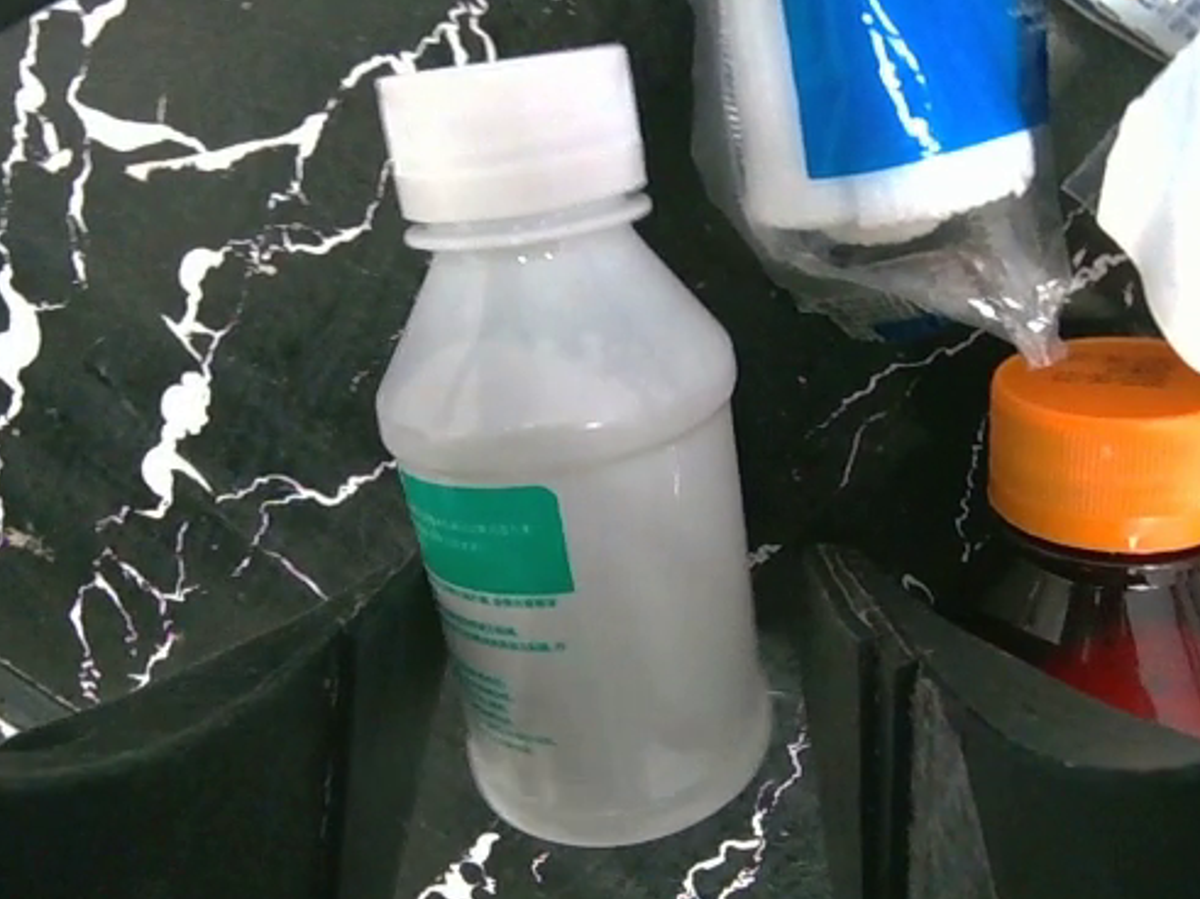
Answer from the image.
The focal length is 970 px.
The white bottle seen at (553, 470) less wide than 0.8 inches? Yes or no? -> No
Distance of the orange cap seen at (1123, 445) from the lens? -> 4 inches
